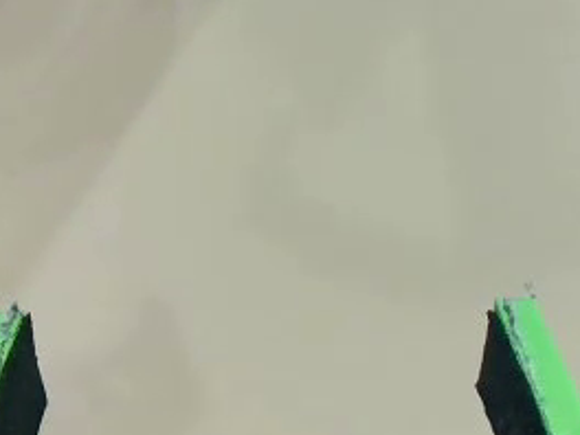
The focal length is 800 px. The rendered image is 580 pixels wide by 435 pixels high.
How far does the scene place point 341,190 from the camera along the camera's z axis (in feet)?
1.206

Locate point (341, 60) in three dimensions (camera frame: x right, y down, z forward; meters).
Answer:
(0.026, -0.077, 0.386)

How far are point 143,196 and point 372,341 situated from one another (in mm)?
122

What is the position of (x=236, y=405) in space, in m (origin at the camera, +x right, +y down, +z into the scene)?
(-0.023, 0.081, 0.337)

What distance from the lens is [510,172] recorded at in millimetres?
378

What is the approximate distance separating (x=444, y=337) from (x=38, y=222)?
191 millimetres

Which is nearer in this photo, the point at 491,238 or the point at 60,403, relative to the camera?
the point at 60,403

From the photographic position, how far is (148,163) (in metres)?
0.362

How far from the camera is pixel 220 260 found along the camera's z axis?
1.159ft

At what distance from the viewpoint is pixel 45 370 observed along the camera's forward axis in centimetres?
33.3

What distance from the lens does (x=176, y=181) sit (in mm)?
361

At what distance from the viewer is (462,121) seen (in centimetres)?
38.3

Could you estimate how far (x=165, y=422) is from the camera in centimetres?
33.2

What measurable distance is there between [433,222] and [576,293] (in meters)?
0.078

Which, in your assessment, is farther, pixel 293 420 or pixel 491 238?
pixel 491 238

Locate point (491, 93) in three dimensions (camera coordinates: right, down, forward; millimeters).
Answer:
(101, -62, 389)

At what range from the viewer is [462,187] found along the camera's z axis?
0.374 m

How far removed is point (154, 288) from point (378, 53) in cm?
15.9

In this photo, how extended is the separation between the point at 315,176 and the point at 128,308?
4.11 inches

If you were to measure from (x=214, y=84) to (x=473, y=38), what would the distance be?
13.6 cm
